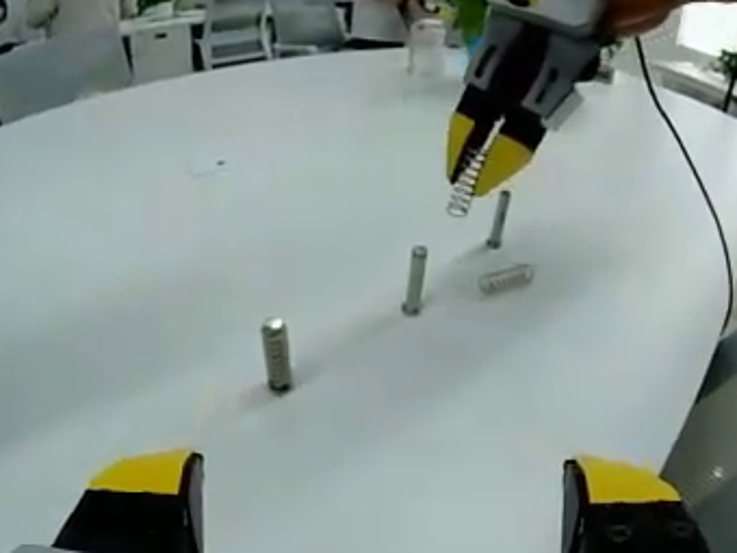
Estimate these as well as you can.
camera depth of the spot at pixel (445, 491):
242 mm
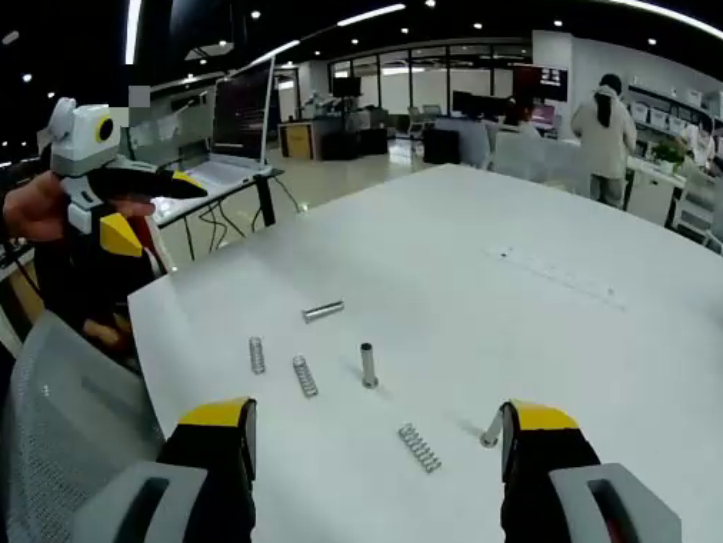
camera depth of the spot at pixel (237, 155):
635 mm
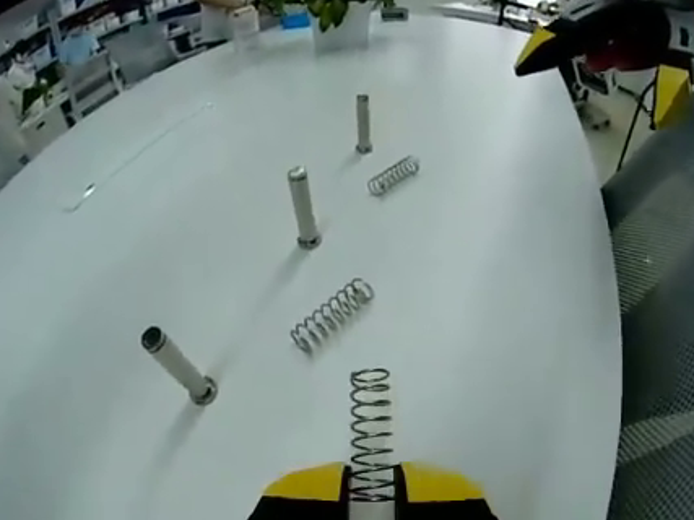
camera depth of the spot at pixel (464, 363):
171 mm
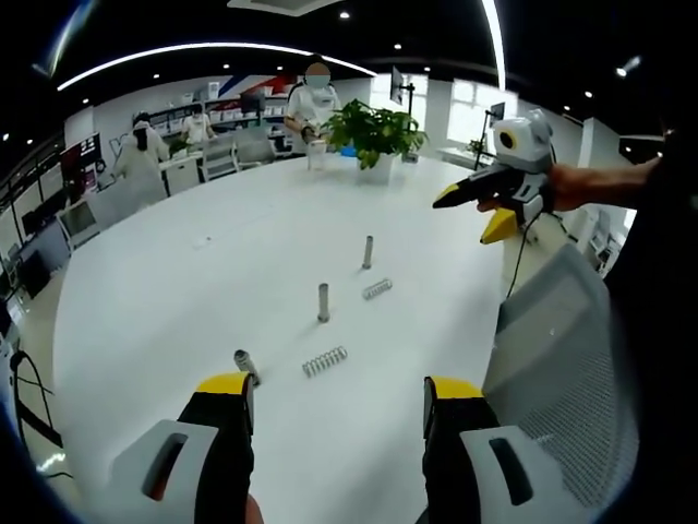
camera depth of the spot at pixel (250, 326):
287 mm
